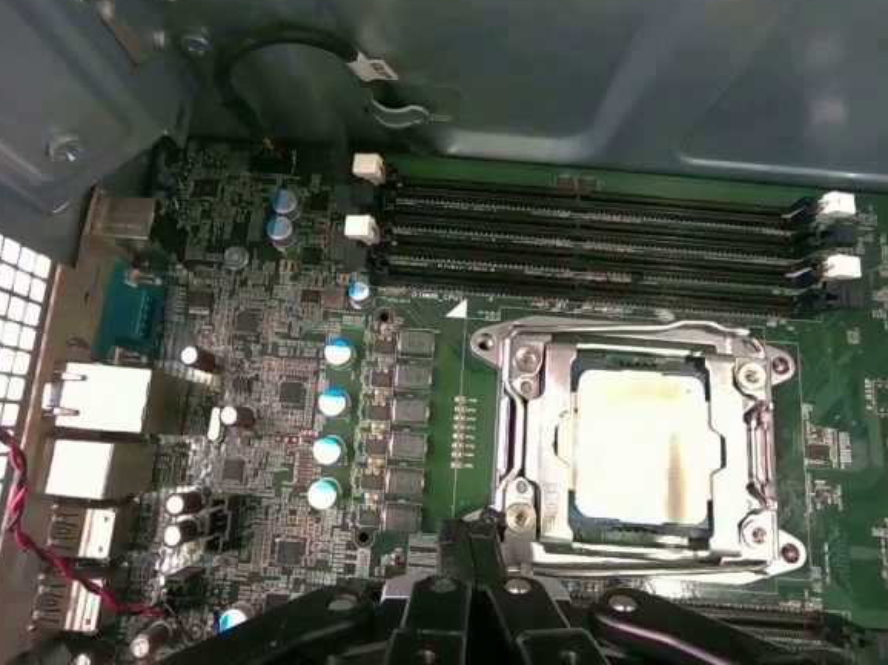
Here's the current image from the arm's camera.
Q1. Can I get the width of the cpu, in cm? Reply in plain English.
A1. Maybe 4.5 cm.

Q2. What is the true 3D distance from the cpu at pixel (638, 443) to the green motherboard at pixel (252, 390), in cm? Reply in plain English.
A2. The distance is about 11.8 cm.

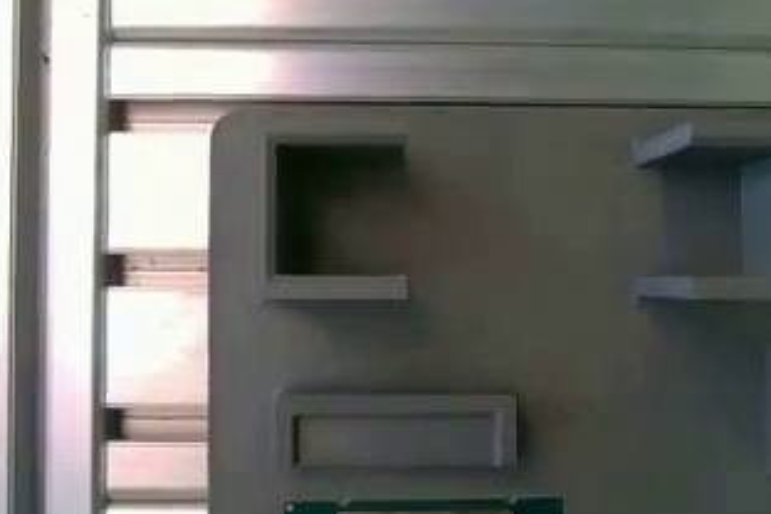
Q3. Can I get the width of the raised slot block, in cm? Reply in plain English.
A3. Maybe 1.8 cm.

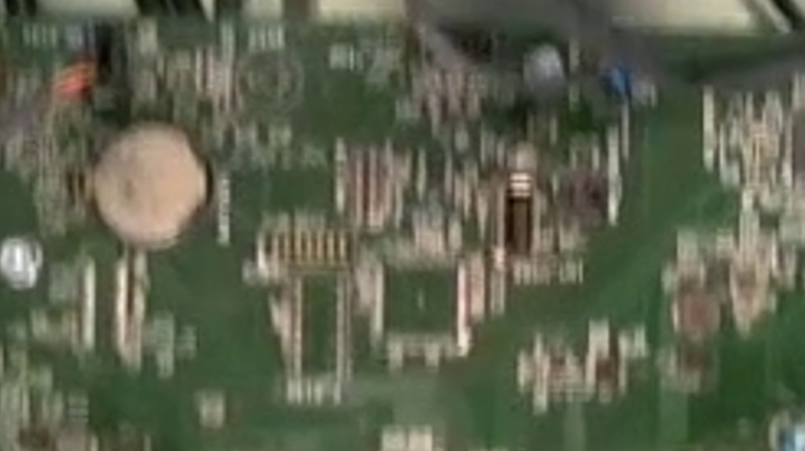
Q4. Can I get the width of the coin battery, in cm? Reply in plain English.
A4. Maybe 2.0 cm.

